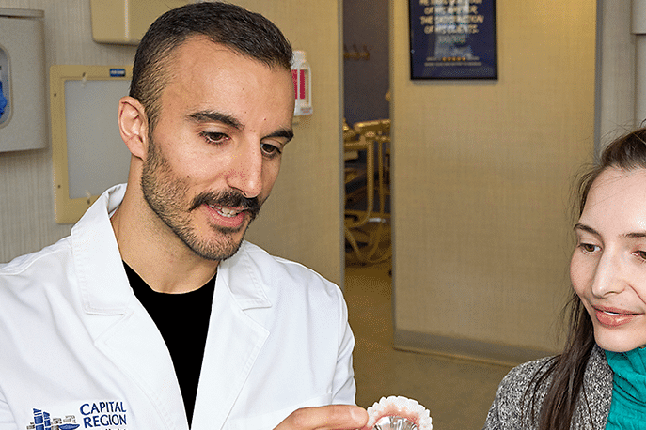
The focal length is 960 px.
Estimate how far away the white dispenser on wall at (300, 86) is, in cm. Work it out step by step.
Endpoints: (300, 50), (303, 115)
Actual size ~ 22.1 cm
Size in pixels = sqrt((303 - 300)**2 + (115 - 50)**2) = 65 px
Depth = focal length * actual size / size in pixels = 960 * 22.1 / 65 = 326.4 cm
